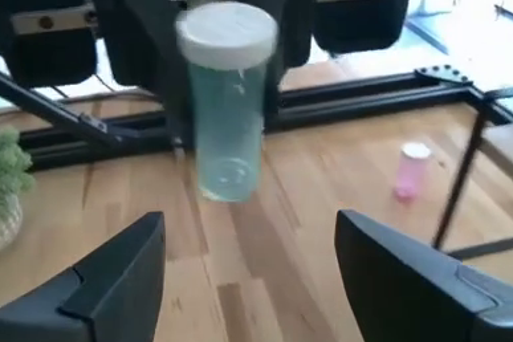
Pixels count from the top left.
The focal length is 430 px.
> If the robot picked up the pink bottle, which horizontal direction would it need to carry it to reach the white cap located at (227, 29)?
left
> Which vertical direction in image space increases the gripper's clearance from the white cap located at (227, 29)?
down
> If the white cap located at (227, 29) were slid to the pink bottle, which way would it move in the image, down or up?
down
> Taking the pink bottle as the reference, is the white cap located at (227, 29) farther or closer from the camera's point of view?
closer
